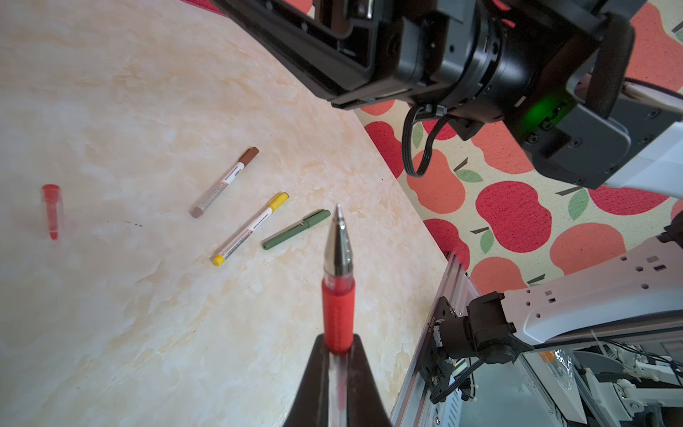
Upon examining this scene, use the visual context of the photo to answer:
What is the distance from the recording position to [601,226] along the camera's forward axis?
0.535 metres

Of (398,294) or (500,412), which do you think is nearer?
(398,294)

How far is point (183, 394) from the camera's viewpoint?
0.201 meters

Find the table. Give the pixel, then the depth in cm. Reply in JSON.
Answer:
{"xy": [148, 332], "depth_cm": 20.4}

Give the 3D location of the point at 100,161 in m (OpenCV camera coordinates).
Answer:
(-0.234, -0.043, 0.237)

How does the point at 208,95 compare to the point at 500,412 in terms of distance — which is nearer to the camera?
the point at 208,95

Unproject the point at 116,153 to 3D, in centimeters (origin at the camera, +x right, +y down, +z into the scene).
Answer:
(-23.0, -5.4, 24.9)

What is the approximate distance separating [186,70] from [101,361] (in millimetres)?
355

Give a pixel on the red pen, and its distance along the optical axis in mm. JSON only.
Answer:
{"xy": [337, 303], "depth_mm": 72}

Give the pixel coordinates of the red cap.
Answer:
(51, 210)

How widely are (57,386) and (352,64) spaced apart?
0.268 meters

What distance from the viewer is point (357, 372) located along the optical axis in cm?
7.2

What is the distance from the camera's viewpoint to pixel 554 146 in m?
0.154

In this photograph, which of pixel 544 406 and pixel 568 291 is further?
pixel 544 406

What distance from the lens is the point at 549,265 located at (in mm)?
606

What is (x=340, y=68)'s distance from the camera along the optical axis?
4.25 inches

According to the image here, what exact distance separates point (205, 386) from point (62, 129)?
263 mm

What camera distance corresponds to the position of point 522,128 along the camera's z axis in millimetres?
162

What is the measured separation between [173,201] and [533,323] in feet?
1.609

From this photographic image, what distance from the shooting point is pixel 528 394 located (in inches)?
24.75
